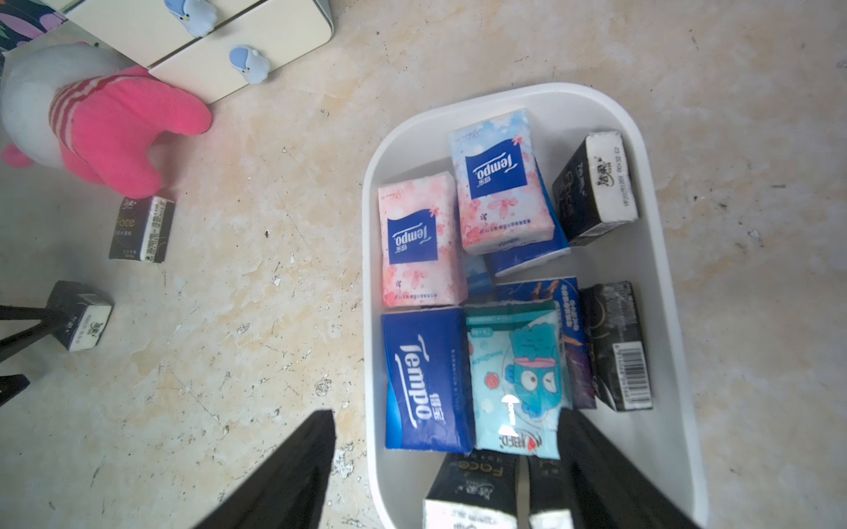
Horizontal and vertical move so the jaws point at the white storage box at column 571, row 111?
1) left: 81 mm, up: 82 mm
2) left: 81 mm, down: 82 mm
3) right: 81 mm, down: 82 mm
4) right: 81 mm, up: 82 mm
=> 4
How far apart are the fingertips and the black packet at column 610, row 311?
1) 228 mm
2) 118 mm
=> 2
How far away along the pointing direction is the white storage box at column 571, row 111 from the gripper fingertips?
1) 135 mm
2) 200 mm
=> 1
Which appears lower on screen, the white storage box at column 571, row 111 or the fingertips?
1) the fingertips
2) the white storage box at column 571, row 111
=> 1
